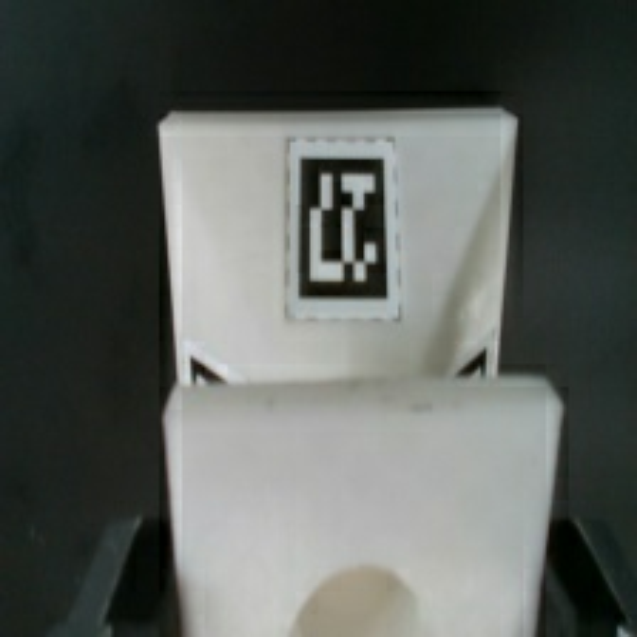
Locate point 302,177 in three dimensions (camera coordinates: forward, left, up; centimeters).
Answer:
(10.5, 0.5, 1.8)

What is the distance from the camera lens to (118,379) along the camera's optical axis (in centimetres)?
12.9

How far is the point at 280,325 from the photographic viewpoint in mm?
105

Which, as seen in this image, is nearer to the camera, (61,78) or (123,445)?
(61,78)

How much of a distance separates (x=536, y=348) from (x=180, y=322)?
3.93 inches

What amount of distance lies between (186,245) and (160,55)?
2.9cm

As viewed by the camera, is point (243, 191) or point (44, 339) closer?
point (243, 191)

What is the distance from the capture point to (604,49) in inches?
4.57

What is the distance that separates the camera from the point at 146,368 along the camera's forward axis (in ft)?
0.423

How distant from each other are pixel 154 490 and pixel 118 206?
0.050 metres

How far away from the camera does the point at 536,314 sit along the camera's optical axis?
130 mm

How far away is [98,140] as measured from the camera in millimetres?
116

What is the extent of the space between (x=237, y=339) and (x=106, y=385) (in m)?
0.049

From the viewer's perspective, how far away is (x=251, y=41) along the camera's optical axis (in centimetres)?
11.3

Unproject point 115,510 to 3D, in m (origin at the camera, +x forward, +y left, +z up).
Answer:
(0.138, 0.064, -0.034)

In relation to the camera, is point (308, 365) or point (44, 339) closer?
point (308, 365)

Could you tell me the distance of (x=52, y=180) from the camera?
11.8 cm

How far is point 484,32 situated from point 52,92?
0.358ft

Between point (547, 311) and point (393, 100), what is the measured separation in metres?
0.057

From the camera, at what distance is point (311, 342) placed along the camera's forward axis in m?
0.105

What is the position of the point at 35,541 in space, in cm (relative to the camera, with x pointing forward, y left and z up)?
(13.9, 8.9, -4.0)
